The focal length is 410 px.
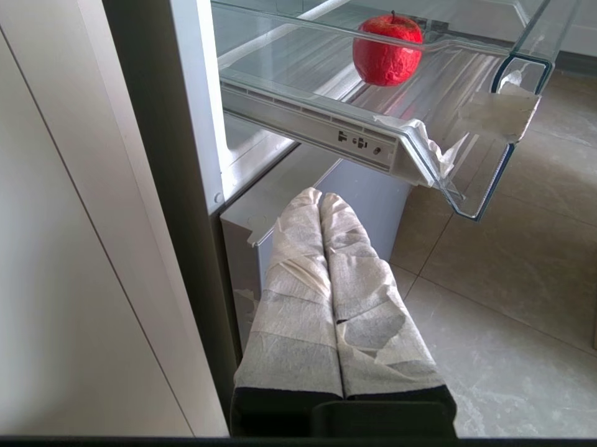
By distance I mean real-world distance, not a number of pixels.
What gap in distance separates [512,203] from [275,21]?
1.436 m

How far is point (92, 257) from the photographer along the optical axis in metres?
0.318

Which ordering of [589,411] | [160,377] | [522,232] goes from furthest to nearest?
[522,232] > [589,411] > [160,377]

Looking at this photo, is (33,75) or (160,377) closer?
(33,75)

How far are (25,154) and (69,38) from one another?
0.074 metres

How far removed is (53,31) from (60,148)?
7.1 centimetres

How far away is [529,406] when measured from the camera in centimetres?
109.8

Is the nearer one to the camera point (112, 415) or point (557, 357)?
point (112, 415)

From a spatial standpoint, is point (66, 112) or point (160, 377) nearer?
point (66, 112)

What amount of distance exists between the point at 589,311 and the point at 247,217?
134.5 cm

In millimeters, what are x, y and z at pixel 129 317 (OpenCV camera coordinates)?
(-165, 92, 388)

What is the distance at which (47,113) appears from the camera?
0.796 ft

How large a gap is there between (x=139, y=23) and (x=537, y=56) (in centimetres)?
26.4

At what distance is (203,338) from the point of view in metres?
0.579

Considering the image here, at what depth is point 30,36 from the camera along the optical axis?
0.716ft

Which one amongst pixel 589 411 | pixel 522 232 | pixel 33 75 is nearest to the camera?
pixel 33 75

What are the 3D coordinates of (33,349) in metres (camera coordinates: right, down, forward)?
(-0.203, 0.097, 0.299)

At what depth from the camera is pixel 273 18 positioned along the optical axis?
1.682ft

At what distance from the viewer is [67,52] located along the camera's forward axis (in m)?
0.239

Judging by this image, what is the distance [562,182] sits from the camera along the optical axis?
174.0cm

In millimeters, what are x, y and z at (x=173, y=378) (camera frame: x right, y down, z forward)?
(-162, 200, 512)

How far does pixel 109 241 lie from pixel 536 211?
1687 mm

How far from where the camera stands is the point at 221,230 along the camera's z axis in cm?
42.7
